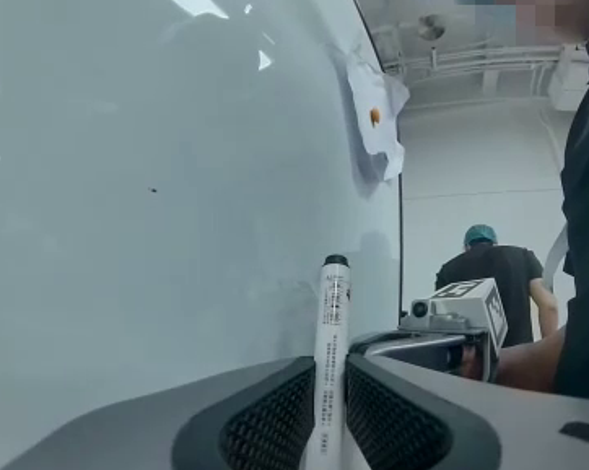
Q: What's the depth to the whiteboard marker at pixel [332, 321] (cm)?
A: 11.1
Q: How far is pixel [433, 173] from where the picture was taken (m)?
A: 2.025
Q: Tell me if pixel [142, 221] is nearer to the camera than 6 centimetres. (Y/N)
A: N
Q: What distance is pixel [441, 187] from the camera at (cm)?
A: 195.0
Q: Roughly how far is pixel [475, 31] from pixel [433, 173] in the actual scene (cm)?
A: 130.8
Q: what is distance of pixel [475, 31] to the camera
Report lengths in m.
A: 1.320
